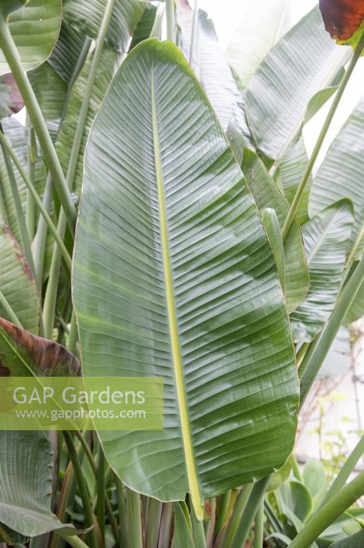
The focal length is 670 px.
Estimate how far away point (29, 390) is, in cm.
138.7
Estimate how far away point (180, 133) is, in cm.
130.2
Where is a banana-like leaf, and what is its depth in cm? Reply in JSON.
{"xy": [183, 285], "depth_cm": 124.7}
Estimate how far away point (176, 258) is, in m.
1.256
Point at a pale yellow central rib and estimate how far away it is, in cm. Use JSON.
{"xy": [172, 325], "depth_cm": 122.9}
